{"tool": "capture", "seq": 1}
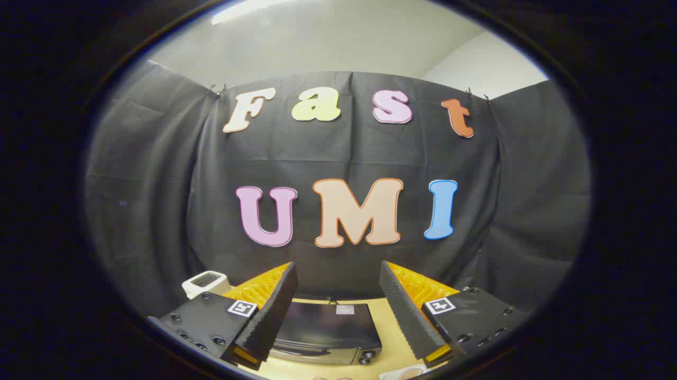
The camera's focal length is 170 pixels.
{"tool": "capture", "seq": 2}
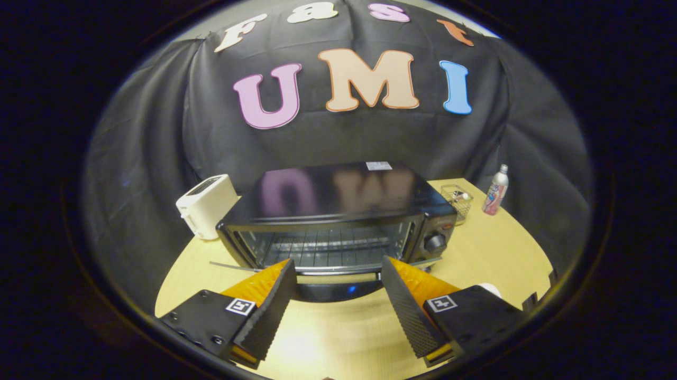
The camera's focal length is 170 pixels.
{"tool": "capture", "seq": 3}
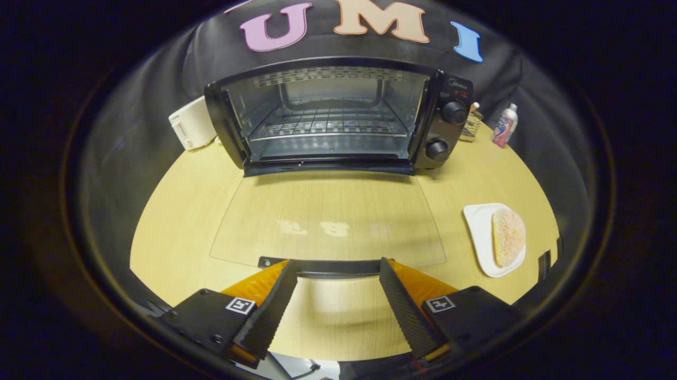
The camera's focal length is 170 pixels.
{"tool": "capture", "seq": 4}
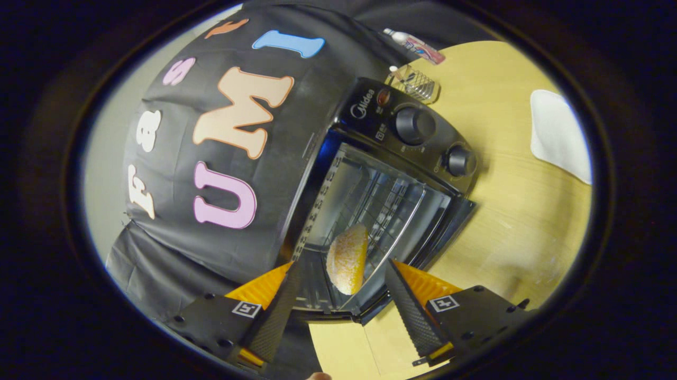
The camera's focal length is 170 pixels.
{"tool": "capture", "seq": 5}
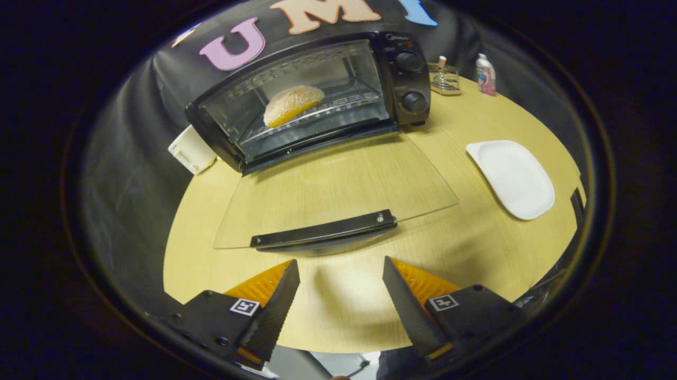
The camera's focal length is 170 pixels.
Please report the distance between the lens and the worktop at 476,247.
Approx. 136 millimeters.
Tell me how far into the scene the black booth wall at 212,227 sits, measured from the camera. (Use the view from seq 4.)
Approx. 620 millimeters.
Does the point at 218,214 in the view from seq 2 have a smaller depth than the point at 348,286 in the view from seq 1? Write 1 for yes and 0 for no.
1
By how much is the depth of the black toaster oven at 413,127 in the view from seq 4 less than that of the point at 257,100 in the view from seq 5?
192 millimeters.
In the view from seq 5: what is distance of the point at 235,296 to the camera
Approx. 72 millimeters.
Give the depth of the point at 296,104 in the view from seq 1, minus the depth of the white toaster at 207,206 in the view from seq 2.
367 millimeters.
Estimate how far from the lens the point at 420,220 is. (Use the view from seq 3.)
Approx. 225 millimeters.
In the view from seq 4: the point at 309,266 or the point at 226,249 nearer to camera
The point at 309,266.
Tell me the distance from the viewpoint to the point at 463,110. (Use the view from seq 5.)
Approx. 271 millimeters.
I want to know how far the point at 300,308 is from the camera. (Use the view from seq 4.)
Approx. 192 millimeters.
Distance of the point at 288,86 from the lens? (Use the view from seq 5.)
Approx. 307 millimeters.
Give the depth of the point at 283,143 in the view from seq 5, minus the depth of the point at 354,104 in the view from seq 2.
-293 millimeters.
